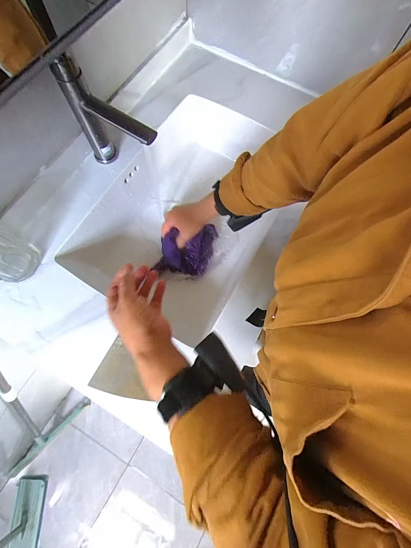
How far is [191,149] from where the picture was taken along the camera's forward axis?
64.9 cm

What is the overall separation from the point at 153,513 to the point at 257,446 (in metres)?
1.214

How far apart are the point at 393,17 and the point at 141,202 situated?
585mm

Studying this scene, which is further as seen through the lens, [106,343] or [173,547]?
[173,547]

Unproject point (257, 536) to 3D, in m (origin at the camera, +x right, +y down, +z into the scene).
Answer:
(0.038, 0.191, 0.181)

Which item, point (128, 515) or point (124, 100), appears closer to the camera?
point (124, 100)

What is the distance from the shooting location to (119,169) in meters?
0.542

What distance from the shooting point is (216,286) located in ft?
1.893

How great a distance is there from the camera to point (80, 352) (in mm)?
423

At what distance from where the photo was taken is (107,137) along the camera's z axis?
50.0 centimetres

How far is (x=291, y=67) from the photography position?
56.6cm

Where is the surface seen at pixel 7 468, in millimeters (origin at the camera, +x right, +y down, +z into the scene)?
(-805, 788, 1012)

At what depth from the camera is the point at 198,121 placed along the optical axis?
2.028 feet

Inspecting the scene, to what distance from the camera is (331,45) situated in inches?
19.44

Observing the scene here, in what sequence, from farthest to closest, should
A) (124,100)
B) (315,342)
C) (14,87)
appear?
(124,100) > (14,87) > (315,342)

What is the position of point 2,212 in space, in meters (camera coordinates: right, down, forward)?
(-0.365, -0.110, 0.448)

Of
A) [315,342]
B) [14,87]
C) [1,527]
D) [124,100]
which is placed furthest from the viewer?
[1,527]

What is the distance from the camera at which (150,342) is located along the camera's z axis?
0.938ft

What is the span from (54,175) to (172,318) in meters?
0.371

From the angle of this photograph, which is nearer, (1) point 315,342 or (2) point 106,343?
(1) point 315,342

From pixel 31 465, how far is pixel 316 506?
1359 mm

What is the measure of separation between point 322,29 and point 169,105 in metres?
0.346

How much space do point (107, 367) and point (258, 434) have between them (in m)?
0.279
